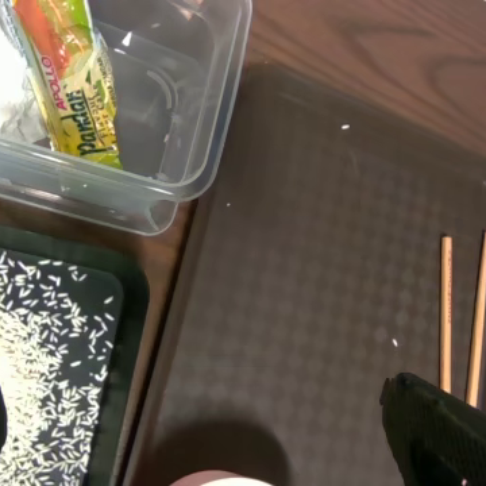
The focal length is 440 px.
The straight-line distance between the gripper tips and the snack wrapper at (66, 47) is 23.9 cm.
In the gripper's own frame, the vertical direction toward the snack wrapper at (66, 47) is up.
